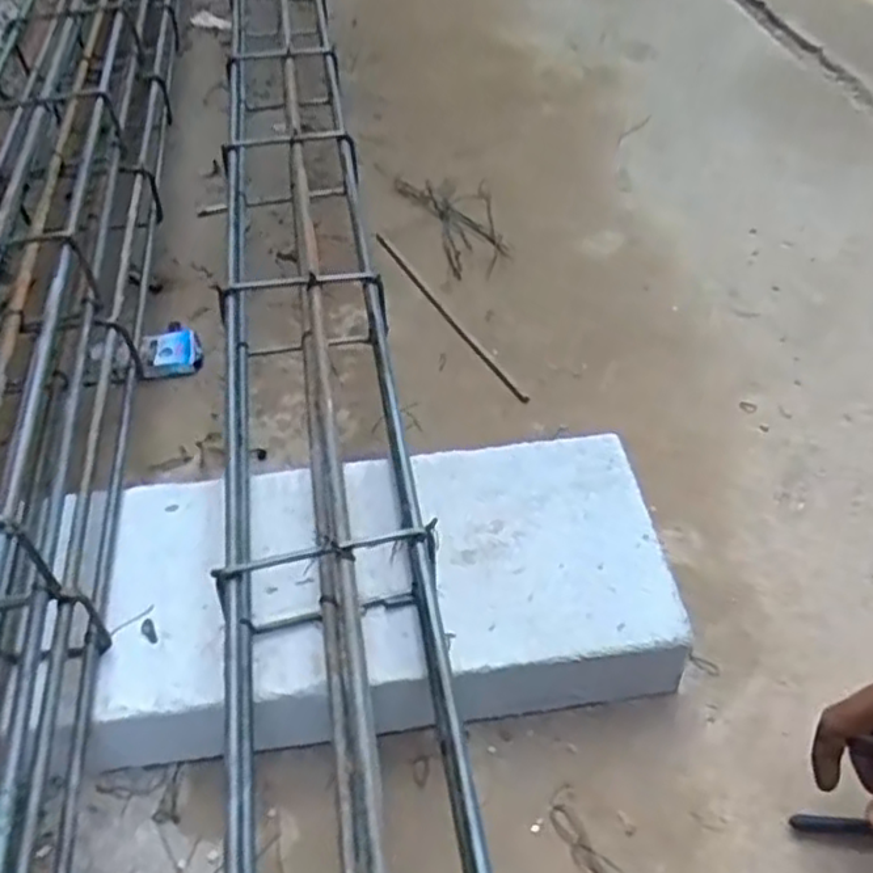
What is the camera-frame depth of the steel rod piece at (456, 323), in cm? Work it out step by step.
Opposite edges: (375, 233), (527, 403)
True span across the view ≈ 25.2 cm
Span in the image = √((527 − 375)² + (403 − 233)²) = 228 px
Focal length ≈ 850 px
Depth = focal length × true span / span in the image = 850 × 25.2 / 228 = 93.9 cm
